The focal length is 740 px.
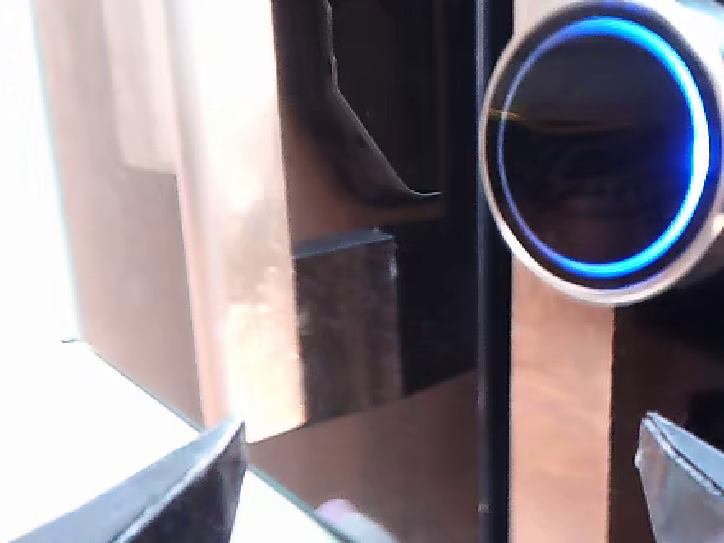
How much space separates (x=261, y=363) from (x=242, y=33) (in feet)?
0.252

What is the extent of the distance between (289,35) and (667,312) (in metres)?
0.103

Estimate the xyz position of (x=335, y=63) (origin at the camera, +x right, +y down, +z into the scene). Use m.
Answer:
(-0.006, -0.048, 0.175)

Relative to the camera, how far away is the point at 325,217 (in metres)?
0.190

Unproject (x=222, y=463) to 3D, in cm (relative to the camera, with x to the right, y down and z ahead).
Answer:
(-2.1, 3.0, 11.8)

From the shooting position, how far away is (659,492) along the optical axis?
4.60 inches

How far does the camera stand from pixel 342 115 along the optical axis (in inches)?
7.03

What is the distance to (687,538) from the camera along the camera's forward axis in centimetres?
10.8

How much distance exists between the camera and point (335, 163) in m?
0.183

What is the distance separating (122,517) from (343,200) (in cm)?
10.5

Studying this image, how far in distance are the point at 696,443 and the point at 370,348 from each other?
0.097 meters

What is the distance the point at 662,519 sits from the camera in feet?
0.382

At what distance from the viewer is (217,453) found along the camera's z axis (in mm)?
116

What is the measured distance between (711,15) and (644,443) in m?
0.070

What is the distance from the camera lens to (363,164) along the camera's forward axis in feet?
0.585

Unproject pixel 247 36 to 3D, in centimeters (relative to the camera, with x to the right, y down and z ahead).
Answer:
(-2.5, -5.1, 16.6)

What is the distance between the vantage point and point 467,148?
0.512 ft
